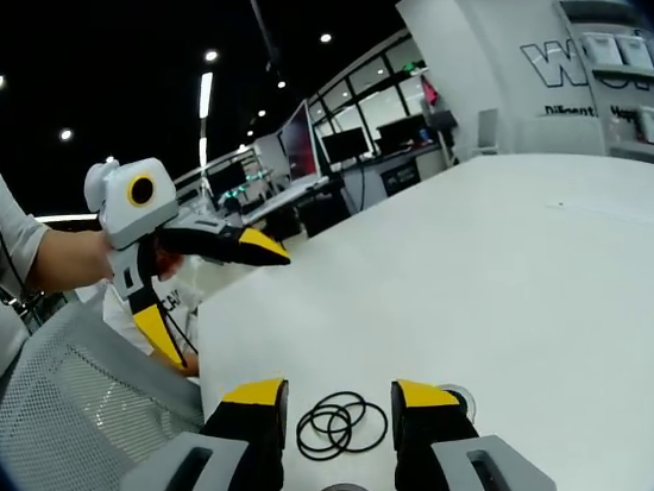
- I'd like the distance from the camera to pixel (315, 245). Answer in a sentence.
- Pixel (315, 245) sits 0.561 metres from the camera.
- Let me know the depth of pixel (332, 230). Answer in a sentence.
- The z-distance from the camera to pixel (332, 230) is 0.624 metres.
- How much more distant from the viewpoint is pixel (536, 174) than pixel (164, 268)? Answer in a sentence.
- Pixel (536, 174) sits deeper in the scene than pixel (164, 268), by 0.245 metres.
- Which would the camera see as farther away: pixel (412, 268) or pixel (398, 104)? Answer in a sentence.
- Of pixel (412, 268) and pixel (398, 104), the more distant from the viewpoint is pixel (398, 104).
- So how far away from us is pixel (396, 181) in this picture? Answer in a sentence.
- From where the picture was taken, pixel (396, 181) is about 2.019 metres away.
